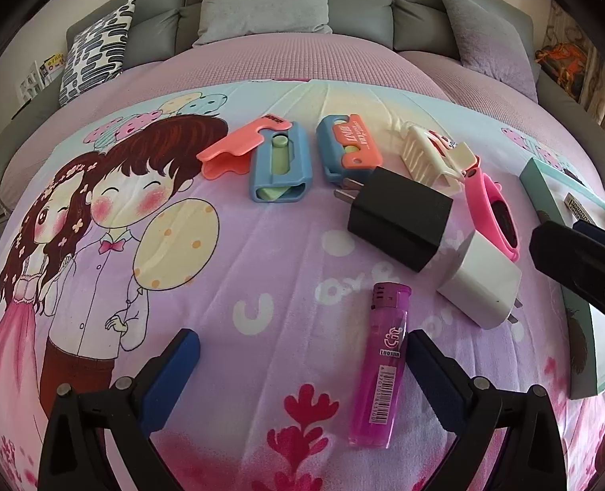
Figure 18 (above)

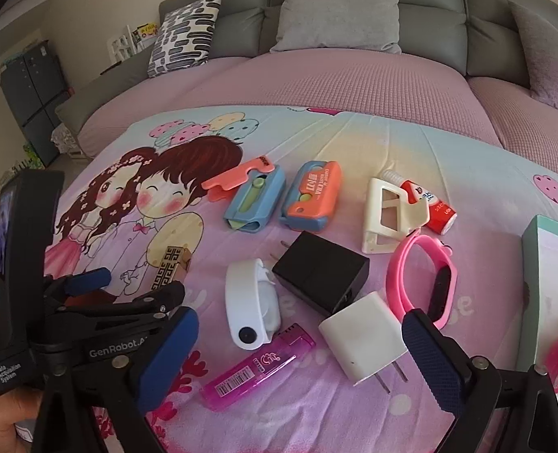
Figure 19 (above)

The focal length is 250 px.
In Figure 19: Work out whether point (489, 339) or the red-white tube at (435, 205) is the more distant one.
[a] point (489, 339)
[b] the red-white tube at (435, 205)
[b] the red-white tube at (435, 205)

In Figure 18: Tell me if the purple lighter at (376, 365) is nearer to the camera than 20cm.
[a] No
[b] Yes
[b] Yes

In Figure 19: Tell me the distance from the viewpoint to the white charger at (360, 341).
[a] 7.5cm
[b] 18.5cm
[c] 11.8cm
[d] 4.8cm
[c] 11.8cm

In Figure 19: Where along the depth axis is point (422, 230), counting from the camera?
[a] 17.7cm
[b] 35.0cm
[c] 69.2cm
[a] 17.7cm

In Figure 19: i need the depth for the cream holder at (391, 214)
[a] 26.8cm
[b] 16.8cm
[b] 16.8cm

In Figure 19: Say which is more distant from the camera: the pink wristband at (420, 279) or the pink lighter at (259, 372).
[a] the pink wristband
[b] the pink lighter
[a] the pink wristband

